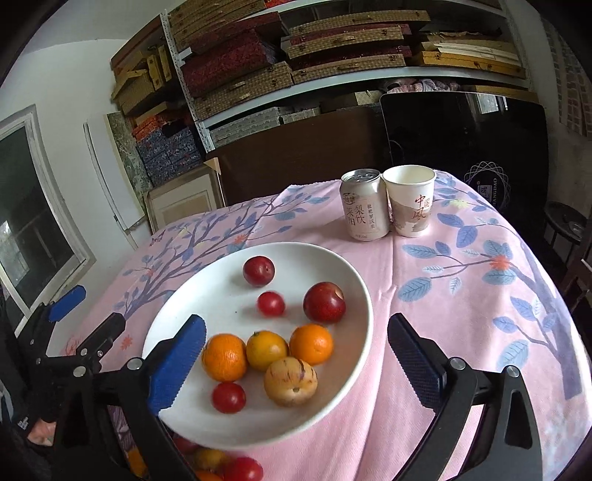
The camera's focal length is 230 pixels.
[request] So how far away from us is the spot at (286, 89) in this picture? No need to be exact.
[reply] Approximately 87 cm.
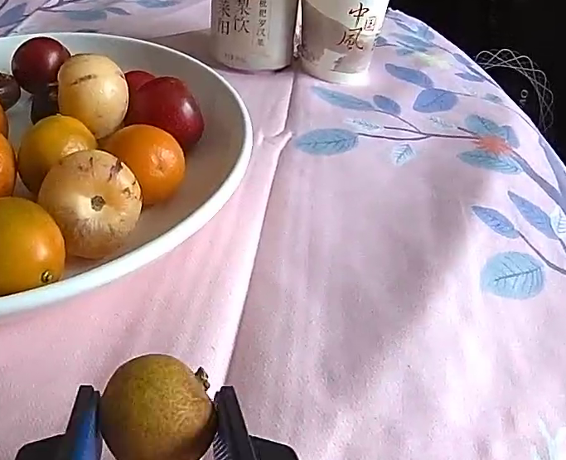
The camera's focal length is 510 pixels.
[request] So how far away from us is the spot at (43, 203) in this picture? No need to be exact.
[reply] Approximately 17 cm.
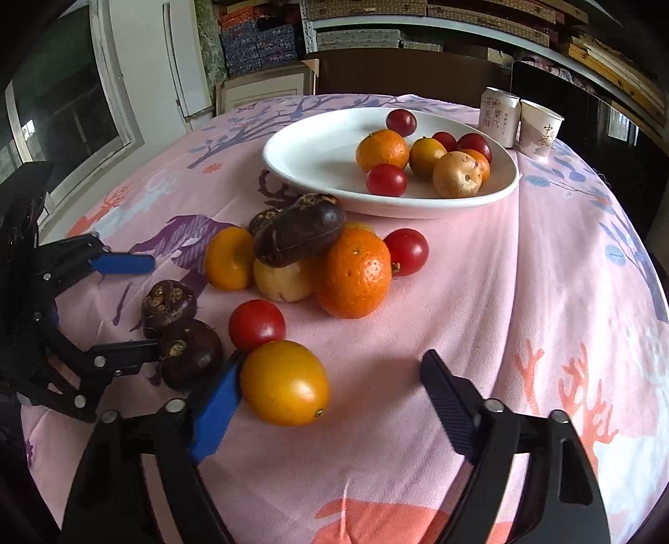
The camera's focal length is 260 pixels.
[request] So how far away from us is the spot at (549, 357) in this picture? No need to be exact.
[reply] Approximately 11 cm.
